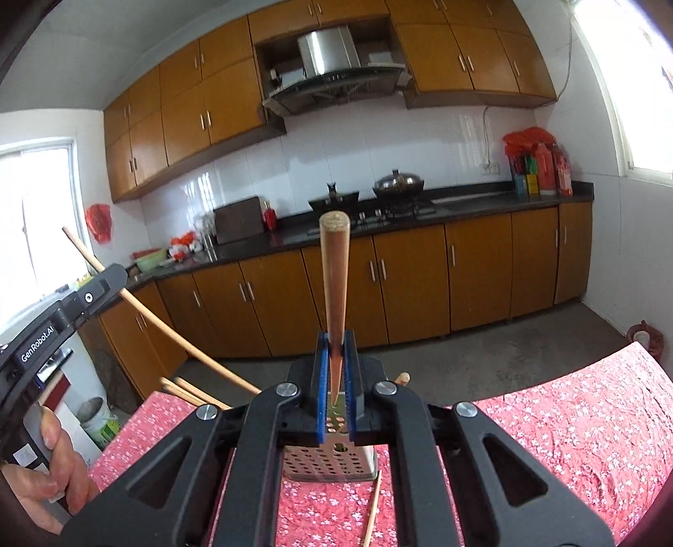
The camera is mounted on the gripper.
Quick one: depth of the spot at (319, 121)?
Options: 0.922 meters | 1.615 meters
1.615 meters
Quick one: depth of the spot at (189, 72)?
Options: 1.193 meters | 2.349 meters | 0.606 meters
1.193 meters
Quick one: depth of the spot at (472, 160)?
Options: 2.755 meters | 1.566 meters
1.566 meters
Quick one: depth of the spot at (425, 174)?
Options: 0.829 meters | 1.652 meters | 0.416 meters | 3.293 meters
1.652 meters
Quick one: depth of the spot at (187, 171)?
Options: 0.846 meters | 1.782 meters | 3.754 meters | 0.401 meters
1.782 meters
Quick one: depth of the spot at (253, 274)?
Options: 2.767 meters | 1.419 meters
1.419 meters
